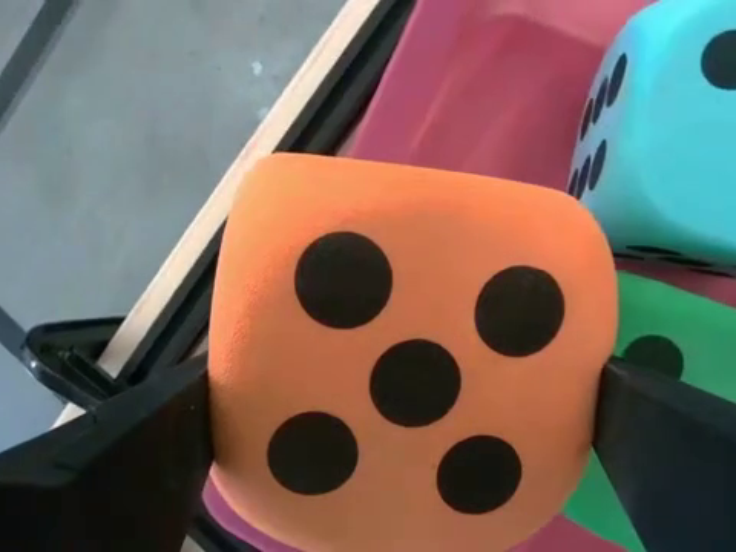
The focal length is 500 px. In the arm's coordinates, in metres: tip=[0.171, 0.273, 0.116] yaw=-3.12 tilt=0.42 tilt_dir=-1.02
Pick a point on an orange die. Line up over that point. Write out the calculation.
Orange die: pixel (410, 400)
Going straight down, the gripper lands at: (405, 366)
Error right in the picture ≈ 0.004 m
Error up in the picture ≈ -0.003 m
Picture right, in the arm's axes = (cos(yaw), sin(yaw)) = (cos(-3.12), sin(-3.12)) = (-1.000, -0.022)
Picture up, in the arm's axes = (-sin(yaw), cos(yaw)) = (0.022, -1.000)
Move = error right × picture right + error up × picture up = 0.004 × (-1.000, -0.022) + (-0.003) × (0.022, -1.000) = (-0.004, 0.003) m
New position = tip + move = (0.171, 0.273) + (-0.004, 0.003) = (0.167, 0.276) m
Distance to move = √((-0.004)² + 0.003²) = 0.005 m
Lined up before moving (within 0.02 m)? 0.005 < 0.02, so yes
